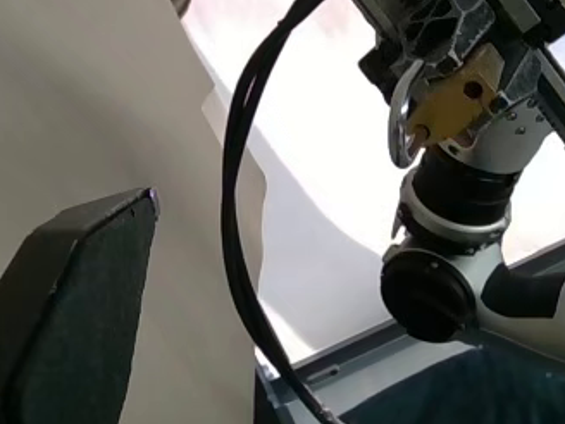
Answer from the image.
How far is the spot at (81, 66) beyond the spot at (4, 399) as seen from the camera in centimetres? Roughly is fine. 32
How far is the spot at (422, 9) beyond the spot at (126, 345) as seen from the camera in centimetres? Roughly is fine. 10
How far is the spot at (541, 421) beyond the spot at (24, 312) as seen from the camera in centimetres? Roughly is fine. 60
